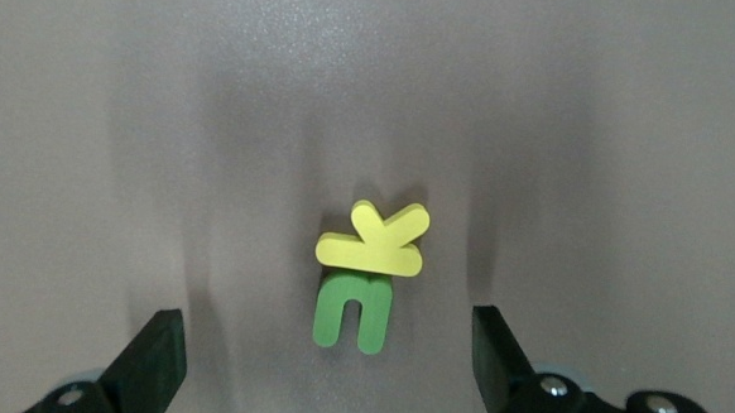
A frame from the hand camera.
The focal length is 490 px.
wrist frame vert delta from the gripper axis to the small green letter seen at (x=371, y=289)	Up by 1.3 cm.
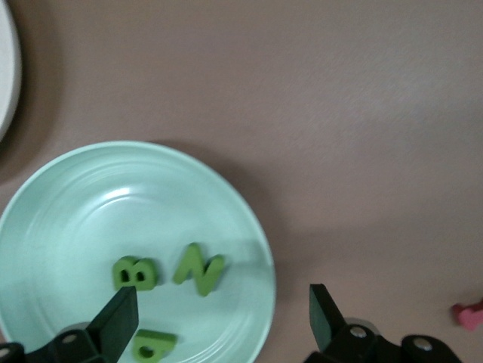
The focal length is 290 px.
wrist frame vert delta from the gripper axis to the pale green plate seen at (x=108, y=202)	Up by 3.9 cm.
